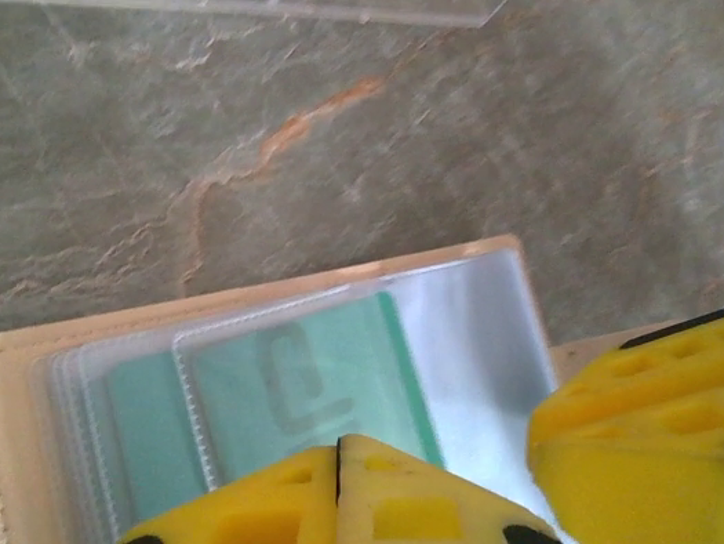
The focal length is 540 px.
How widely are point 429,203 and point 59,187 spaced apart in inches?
4.21

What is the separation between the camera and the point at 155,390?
117 mm

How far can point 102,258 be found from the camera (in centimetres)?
11.7

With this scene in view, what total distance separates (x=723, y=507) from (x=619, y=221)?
0.174m

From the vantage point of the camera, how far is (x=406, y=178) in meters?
0.173

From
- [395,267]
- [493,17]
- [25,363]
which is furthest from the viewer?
[493,17]

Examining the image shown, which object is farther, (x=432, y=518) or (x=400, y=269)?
(x=400, y=269)

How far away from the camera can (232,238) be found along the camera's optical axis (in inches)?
5.32

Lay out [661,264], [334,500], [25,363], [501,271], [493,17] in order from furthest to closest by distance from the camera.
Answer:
[661,264] → [493,17] → [501,271] → [25,363] → [334,500]

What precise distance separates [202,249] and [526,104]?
150 mm

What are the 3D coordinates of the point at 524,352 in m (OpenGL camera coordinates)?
(0.054, -0.027, -0.183)

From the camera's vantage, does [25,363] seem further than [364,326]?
No

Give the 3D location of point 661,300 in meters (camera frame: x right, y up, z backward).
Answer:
(0.132, -0.013, -0.244)

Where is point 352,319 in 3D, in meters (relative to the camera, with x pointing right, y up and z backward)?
(-0.003, -0.013, -0.149)

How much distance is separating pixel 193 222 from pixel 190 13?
0.059 m

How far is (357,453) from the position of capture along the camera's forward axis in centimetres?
8.4

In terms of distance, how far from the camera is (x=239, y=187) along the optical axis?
14.0cm

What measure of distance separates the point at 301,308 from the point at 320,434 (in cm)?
3.2

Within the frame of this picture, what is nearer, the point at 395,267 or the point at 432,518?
the point at 432,518

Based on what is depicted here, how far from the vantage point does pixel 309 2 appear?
0.166 m

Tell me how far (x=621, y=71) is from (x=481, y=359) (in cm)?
18.4

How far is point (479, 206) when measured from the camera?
0.190 meters

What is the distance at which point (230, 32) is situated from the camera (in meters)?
0.148
